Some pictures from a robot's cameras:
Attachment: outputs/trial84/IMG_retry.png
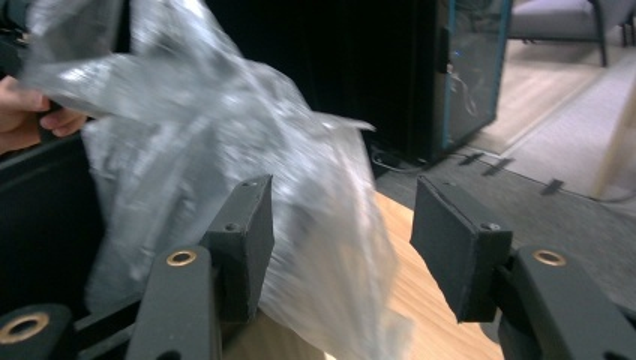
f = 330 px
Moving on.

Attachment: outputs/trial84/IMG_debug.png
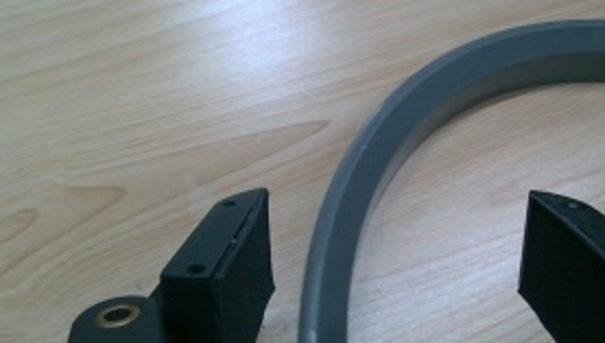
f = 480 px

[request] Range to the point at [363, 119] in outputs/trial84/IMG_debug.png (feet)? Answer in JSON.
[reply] {"answer_ft": 0.6}
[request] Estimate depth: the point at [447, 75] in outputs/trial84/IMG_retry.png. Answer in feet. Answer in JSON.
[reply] {"answer_ft": 4.8}
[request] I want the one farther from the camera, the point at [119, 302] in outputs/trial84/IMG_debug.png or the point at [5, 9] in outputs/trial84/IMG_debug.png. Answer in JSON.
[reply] {"answer": "point at [5, 9] in outputs/trial84/IMG_debug.png"}
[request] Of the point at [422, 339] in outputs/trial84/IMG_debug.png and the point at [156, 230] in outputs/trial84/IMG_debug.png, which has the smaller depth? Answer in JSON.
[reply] {"answer": "point at [422, 339] in outputs/trial84/IMG_debug.png"}
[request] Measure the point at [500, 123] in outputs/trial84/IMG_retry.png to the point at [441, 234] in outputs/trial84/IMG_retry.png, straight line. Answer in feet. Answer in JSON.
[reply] {"answer_ft": 7.3}
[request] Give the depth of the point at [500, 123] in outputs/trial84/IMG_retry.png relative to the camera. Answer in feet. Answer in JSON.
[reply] {"answer_ft": 6.6}
